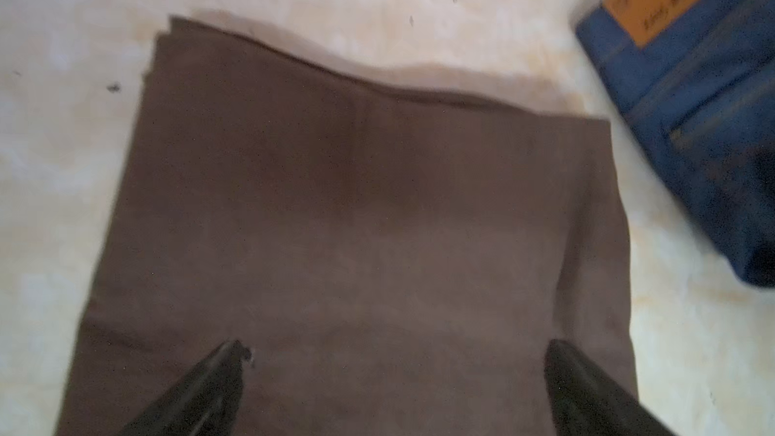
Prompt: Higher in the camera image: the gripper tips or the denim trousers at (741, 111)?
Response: the denim trousers at (741, 111)

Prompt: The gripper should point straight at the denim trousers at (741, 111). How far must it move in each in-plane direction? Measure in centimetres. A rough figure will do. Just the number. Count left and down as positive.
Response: [-28, -1]

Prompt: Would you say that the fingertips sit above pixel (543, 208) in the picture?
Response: no

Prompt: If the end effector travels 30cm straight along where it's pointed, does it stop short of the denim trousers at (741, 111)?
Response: no

